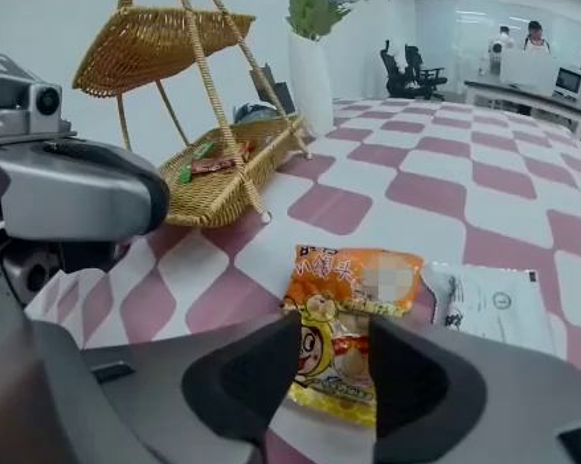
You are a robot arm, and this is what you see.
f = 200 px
- Depth ordering question: the spot at (432, 164) in front of the spot at (406, 72) relative to the camera?
Options: Yes | No
- Yes
- Distance of the spot at (451, 179) from the lens?
Options: 27.1 centimeters | 17.6 centimeters
- 17.6 centimeters
- The spot at (414, 192) and the spot at (416, 229): which one is nearer to the camera?
Options: the spot at (416, 229) | the spot at (414, 192)
- the spot at (416, 229)
- Depth estimate for the spot at (328, 165), please.
Options: 26.7 centimeters | 16.2 centimeters | 43.9 centimeters | 9.8 centimeters
- 26.7 centimeters
- Need depth of the spot at (479, 52) from the camera.
Options: 187.9 centimeters | 113.1 centimeters
- 187.9 centimeters
- how far is the spot at (451, 179) from the spot at (328, 165) in real life
Options: 33.2 centimeters | 136.9 centimeters | 16.3 centimeters | 67.4 centimeters
- 16.3 centimeters
- I'd like to know the distance between the spot at (406, 72) and the spot at (416, 229).
Options: 539.2 centimeters | 303.6 centimeters
- 303.6 centimeters
